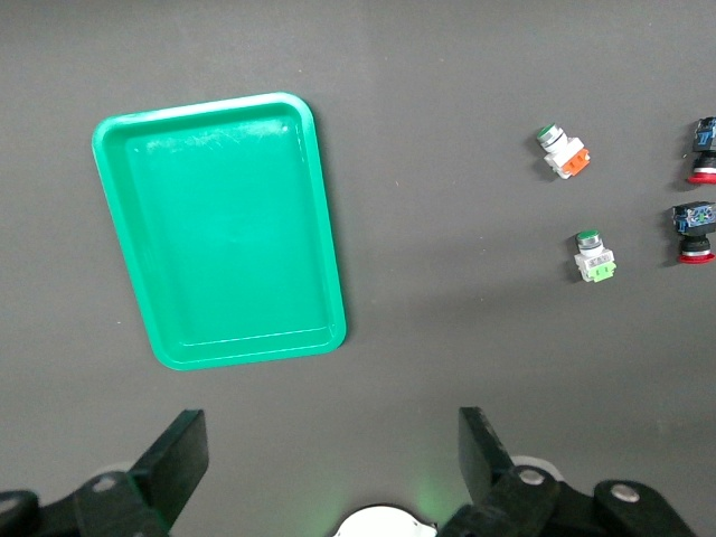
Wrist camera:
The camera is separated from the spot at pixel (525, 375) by 63 centimeters.
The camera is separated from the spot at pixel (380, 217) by 56 centimeters.
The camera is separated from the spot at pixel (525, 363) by 62 centimeters.
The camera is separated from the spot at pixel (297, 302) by 59 centimeters.
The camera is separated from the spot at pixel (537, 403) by 64 centimeters.
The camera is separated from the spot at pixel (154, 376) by 63 centimeters.
